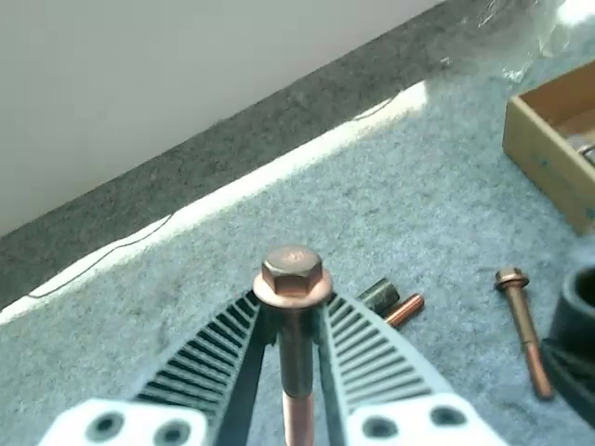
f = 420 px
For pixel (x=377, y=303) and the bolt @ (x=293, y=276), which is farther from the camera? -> Pixel (x=377, y=303)
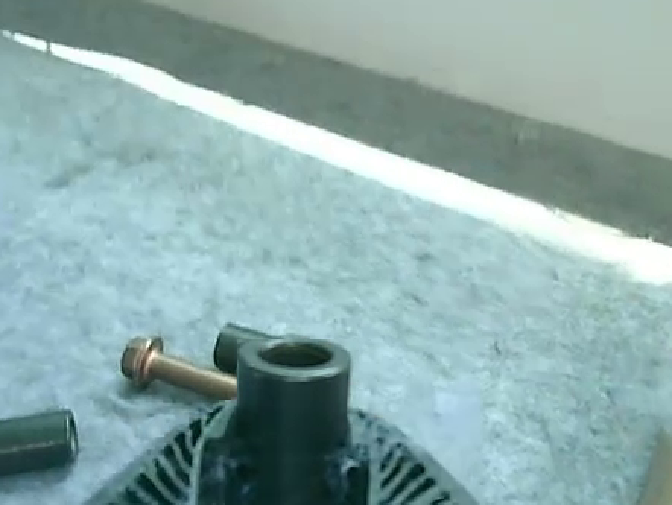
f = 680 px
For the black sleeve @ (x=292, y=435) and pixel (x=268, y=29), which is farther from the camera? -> Pixel (x=268, y=29)
